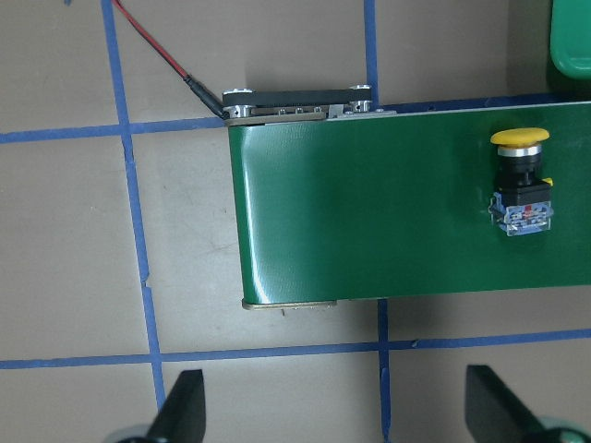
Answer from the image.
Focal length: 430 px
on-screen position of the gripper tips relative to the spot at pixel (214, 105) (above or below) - below
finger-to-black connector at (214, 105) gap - 30.5 cm
